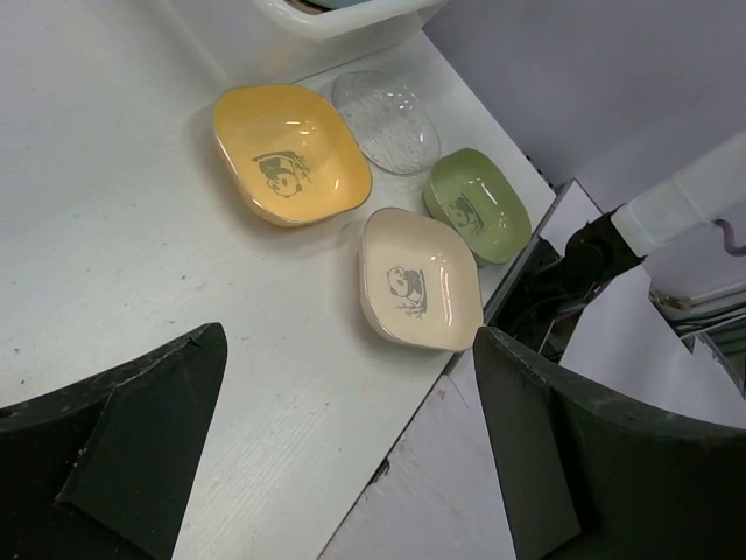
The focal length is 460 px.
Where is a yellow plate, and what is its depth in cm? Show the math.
Pixel: (294, 156)
Opposite edges: (260, 86), (323, 218)
Size in the image = √((323 − 260)² + (218 − 86)²) = 146 px
Actual size ≈ 13.6 cm
Depth = focal length × actual size / size in the image = 460 × 13.6 / 146 = 42.8 cm
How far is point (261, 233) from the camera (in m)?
0.408
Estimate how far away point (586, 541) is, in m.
0.076
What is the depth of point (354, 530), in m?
0.355
